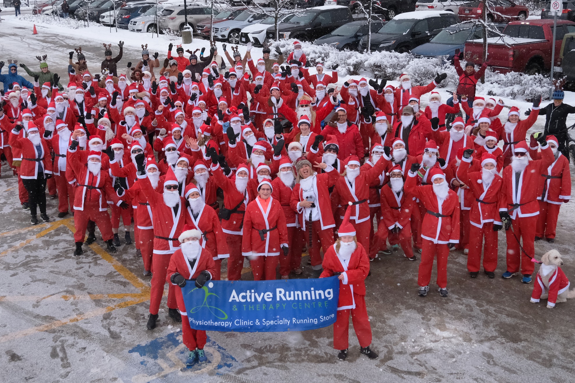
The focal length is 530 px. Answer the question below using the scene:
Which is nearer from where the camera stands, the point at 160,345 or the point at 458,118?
the point at 160,345

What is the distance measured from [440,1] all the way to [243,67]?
13.7 m

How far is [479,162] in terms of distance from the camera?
277 inches

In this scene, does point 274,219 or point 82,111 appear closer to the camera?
point 274,219

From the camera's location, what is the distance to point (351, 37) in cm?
1977

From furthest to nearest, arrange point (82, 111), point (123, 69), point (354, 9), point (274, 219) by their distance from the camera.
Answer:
point (354, 9), point (123, 69), point (82, 111), point (274, 219)

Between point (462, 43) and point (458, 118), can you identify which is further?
point (462, 43)

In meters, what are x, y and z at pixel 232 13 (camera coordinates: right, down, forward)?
(-2.78, -8.92, 26.34)

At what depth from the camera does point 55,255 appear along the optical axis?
7749 mm

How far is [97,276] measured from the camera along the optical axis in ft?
23.4

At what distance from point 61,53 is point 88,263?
69.7ft

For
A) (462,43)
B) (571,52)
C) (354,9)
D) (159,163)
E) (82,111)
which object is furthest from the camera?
(354,9)

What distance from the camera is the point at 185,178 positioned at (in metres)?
6.87

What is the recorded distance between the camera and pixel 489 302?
20.4 feet

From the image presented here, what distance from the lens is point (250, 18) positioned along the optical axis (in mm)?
24891

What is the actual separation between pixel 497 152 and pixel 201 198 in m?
4.27

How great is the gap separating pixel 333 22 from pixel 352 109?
43.4 feet

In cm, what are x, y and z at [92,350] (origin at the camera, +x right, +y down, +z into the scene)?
(-204, 167, 549)

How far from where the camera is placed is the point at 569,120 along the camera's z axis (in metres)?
12.5

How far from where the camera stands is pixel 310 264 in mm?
7520

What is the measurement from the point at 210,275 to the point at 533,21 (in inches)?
585

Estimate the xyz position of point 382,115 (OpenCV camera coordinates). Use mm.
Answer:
(1518, -1219, 8457)

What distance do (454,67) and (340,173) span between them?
10.4 metres
